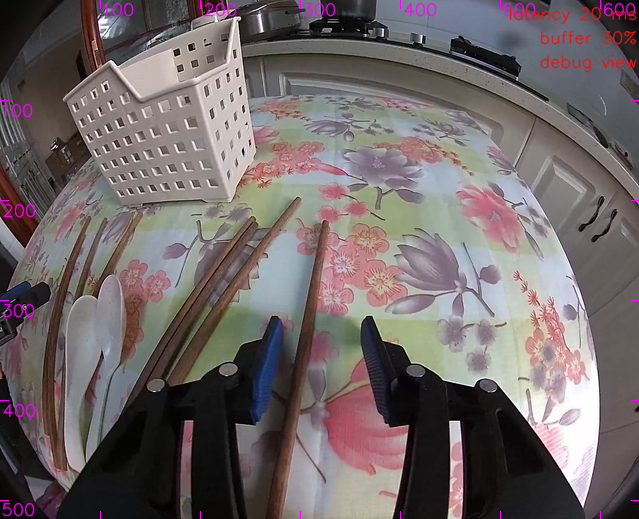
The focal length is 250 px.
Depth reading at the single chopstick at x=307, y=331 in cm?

13.0

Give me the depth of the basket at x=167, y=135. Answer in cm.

13.4

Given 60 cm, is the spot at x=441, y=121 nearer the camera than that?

Yep

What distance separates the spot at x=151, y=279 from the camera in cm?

15.3

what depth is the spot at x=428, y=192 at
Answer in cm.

19.9

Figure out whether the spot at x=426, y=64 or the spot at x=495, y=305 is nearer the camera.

spot at x=495, y=305

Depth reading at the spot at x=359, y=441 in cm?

9.8

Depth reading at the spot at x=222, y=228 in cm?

17.8

